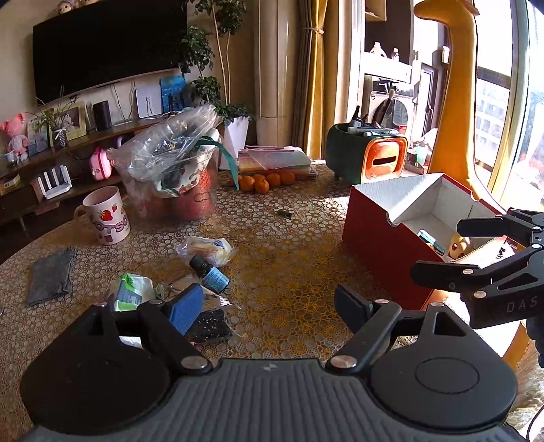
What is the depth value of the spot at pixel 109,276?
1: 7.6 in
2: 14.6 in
2: 14.6 in
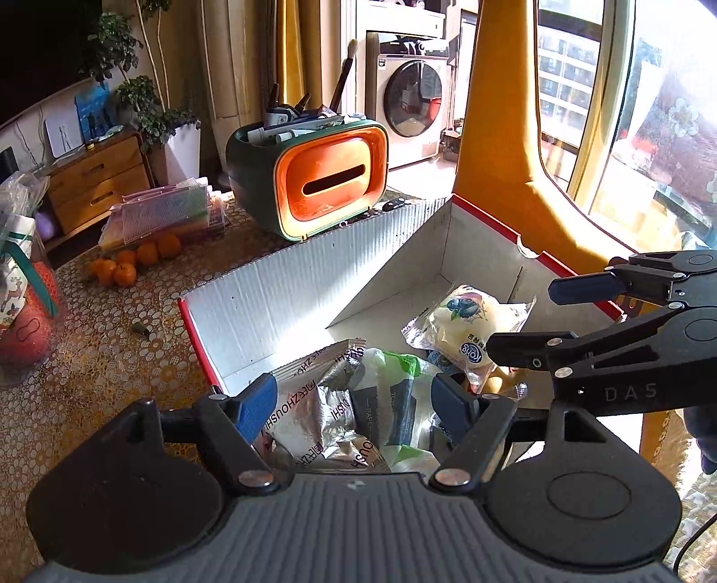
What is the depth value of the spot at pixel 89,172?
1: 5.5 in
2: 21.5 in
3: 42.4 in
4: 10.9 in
3: 42.4 in
